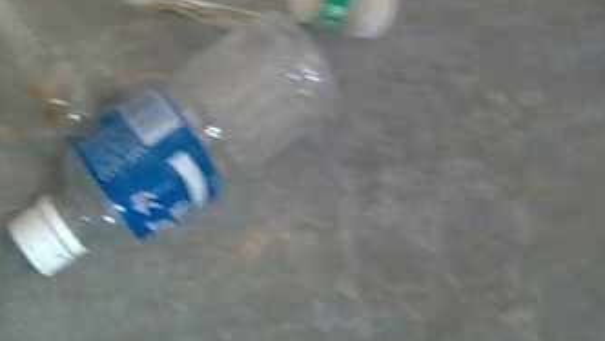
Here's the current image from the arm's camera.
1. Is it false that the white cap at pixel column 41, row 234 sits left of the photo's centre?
No
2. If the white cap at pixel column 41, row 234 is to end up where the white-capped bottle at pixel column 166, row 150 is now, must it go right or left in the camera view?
Right
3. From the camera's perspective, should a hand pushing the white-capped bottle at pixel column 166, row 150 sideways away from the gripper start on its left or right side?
Right
